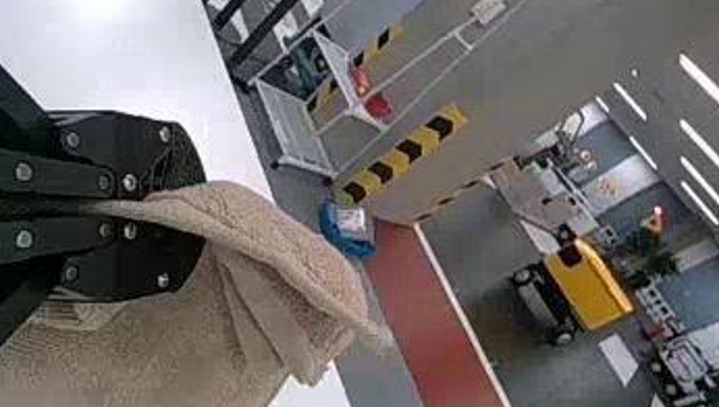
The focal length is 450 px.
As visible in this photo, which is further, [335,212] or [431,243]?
[431,243]

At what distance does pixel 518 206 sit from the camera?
6.231 meters

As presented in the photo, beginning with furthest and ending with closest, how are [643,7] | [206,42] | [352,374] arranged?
1. [643,7]
2. [352,374]
3. [206,42]

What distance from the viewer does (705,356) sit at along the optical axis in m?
9.065

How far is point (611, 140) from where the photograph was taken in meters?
9.602

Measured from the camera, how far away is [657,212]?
13.596 feet

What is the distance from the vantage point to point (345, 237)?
2163mm

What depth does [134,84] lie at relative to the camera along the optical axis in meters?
0.454

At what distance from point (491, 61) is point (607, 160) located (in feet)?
29.352

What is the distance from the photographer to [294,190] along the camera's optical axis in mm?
2178

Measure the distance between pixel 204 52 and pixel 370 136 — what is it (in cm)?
181.2

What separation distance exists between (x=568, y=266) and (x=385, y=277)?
2.375 m

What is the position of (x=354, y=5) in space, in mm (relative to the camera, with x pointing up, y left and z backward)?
(1155, 31, -2619)

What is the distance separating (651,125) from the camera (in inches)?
316.82

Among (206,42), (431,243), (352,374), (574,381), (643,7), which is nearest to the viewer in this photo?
(206,42)

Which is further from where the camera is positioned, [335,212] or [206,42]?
[335,212]

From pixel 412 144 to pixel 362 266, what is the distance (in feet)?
2.159

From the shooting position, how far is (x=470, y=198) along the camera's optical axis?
4839 millimetres

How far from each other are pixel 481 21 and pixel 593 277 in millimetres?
2730

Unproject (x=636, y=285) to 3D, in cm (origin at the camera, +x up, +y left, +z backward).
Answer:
(-182.6, -616.4, -994.9)

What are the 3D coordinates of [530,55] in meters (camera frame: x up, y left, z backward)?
(0.645, -0.744, -1.949)

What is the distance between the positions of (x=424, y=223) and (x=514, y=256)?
6.434ft
